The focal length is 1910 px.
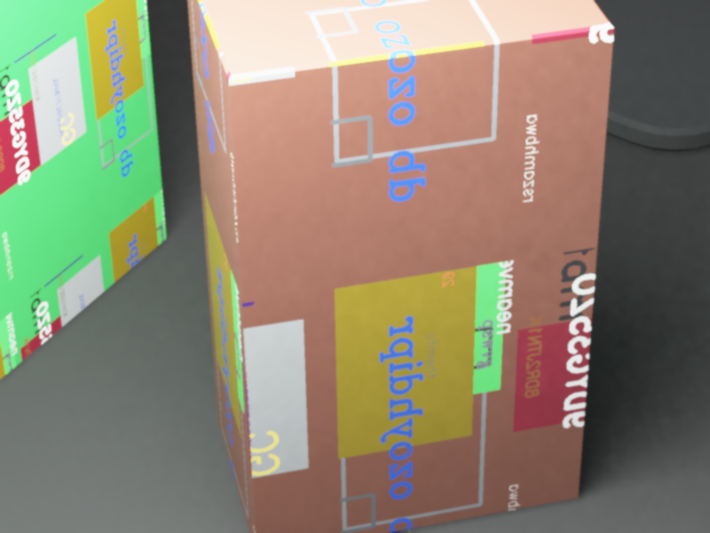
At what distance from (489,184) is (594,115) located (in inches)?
1.25

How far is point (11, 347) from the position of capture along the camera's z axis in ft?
2.00

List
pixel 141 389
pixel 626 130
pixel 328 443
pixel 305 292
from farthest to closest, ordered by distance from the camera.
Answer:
pixel 626 130 > pixel 141 389 > pixel 328 443 > pixel 305 292

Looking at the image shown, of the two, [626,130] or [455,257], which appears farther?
[626,130]

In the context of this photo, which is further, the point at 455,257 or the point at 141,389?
the point at 141,389

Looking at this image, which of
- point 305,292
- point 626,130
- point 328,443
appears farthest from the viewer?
point 626,130

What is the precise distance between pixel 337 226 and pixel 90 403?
15.0cm

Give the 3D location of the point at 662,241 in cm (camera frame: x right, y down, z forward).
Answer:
(10.7, -0.9, 66.8)

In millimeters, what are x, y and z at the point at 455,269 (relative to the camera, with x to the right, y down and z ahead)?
(26, 1, 501)

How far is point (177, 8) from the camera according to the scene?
2.654ft

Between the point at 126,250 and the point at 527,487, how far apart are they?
175 mm

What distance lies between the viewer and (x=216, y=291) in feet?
1.78

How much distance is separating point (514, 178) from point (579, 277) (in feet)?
0.13

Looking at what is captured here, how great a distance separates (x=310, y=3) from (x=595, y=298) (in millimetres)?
201

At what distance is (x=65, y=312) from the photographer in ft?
2.07

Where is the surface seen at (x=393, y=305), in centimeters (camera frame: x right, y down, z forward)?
(1.0, 1.0, 50.3)

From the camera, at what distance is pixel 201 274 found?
2.149ft

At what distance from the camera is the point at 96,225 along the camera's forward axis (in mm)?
630

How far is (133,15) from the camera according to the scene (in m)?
0.61

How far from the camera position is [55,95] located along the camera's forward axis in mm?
589

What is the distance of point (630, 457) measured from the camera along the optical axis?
1.893ft

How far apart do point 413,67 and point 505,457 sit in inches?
5.31

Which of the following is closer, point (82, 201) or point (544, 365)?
point (544, 365)
